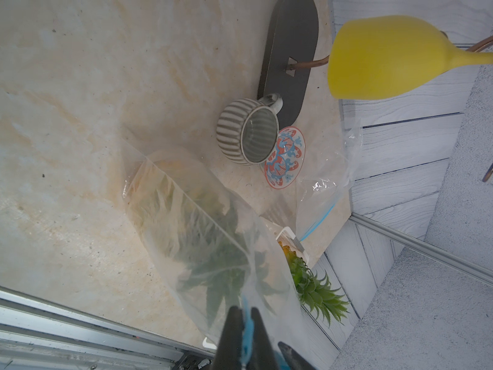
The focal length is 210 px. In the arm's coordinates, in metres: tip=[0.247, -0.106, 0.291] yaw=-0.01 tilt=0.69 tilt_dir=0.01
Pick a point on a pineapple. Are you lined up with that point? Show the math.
Pineapple: pixel (317, 296)
Going straight down, the gripper lands at: (111, 163)
Offset right in the image ≈ 0.294 m
Offset up in the image ≈ -0.294 m
Image right, in the arm's axes = (cos(yaw), sin(yaw)) = (cos(-0.01), sin(-0.01)) = (1.000, -0.010)
Image up, in the arm's axes = (-sin(yaw), cos(yaw)) = (0.010, 1.000)
Move = offset right × image right + offset up × image up = 0.294 × (1.000, -0.010) + (-0.294) × (0.010, 1.000) = (0.291, -0.297) m
Target = tip + move = (0.247, -0.106) + (0.291, -0.297) = (0.538, -0.403) m
Length of the move = √(0.291² + (-0.297)²) = 0.416 m
Lined up (within 0.02 m)? 0.416 ≥ 0.02, so no
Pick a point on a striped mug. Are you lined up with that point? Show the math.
Striped mug: pixel (247, 116)
Going straight down, the gripper lands at: (111, 163)
Offset right in the image ≈ 0.178 m
Offset up in the image ≈ 0.051 m
Image right, in the arm's axes = (cos(yaw), sin(yaw)) = (cos(-0.01), sin(-0.01)) = (1.000, -0.010)
Image up, in the arm's axes = (-sin(yaw), cos(yaw)) = (0.010, 1.000)
Move = offset right × image right + offset up × image up = 0.178 × (1.000, -0.010) + 0.051 × (0.010, 1.000) = (0.179, 0.049) m
Target = tip + move = (0.247, -0.106) + (0.179, 0.049) = (0.426, -0.057) m
Length of the move = √(0.179² + 0.049²) = 0.186 m
Lined up (within 0.02 m)? 0.186 ≥ 0.02, so no
